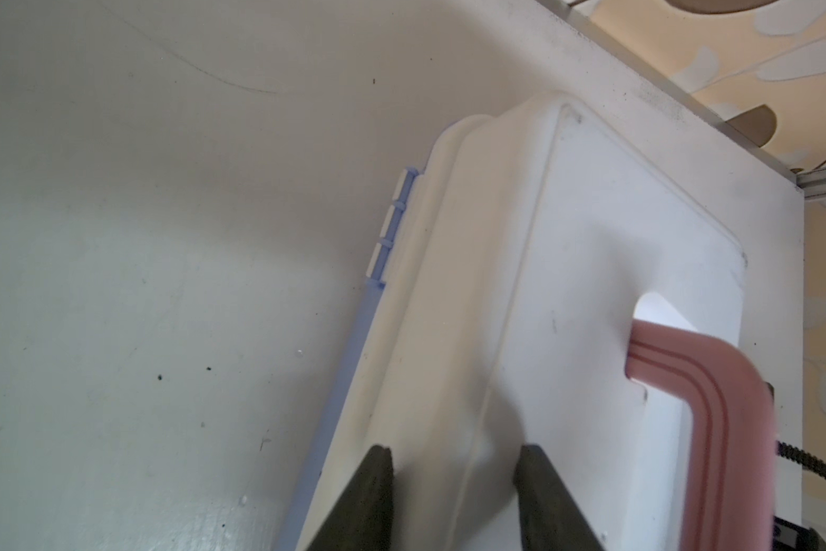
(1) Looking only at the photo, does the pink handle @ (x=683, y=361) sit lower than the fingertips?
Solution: No.
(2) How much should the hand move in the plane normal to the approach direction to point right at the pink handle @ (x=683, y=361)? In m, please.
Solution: Right: 0.062 m; up: 0.024 m.
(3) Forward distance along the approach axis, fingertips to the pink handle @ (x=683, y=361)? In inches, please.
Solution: Roughly 0.4 in.
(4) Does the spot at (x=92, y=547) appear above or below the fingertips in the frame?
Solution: Below.
